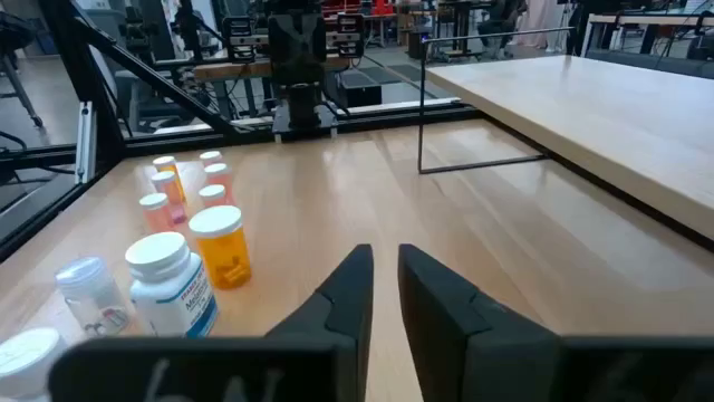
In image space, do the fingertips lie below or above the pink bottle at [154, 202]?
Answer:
Below
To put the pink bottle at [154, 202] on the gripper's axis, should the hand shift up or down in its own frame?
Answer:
Down
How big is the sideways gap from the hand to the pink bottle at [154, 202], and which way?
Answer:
Left: 21.5 cm
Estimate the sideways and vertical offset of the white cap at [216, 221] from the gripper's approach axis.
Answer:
Left: 13.0 cm, down: 7.2 cm
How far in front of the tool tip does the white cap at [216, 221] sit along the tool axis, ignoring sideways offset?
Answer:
~19.0 cm
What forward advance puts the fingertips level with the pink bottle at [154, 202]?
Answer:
~24.4 cm
